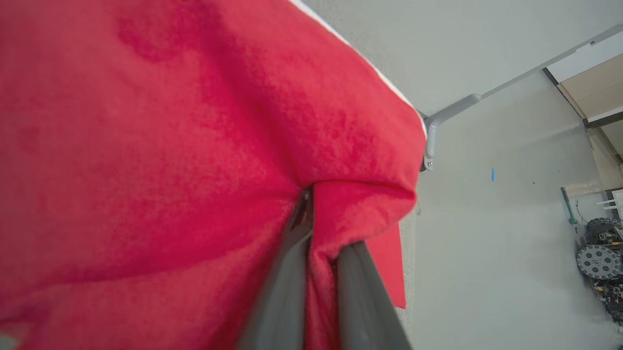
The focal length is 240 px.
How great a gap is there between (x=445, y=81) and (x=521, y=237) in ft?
3.323

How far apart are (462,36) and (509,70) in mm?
179

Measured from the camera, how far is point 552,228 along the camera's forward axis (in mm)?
1400

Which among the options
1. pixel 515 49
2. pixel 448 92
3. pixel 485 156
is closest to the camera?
pixel 515 49

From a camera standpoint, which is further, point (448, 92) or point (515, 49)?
point (448, 92)

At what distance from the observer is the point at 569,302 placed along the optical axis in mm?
1281

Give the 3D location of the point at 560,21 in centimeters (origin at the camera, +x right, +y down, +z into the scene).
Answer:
(53.9, -33.0, 48.3)

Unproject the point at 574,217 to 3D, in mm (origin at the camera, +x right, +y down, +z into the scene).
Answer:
(1917, 315, 1662)

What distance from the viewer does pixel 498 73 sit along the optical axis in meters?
0.630

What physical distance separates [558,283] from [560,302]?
0.332 feet

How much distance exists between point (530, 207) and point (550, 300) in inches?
19.10

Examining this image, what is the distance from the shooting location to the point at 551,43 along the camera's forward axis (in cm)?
52.9

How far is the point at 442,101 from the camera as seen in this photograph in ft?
2.486

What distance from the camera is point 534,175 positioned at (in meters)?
1.467

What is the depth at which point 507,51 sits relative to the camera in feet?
1.868

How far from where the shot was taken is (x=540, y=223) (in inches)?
52.45

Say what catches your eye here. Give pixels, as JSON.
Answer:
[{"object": "garment", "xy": [170, 146]}]
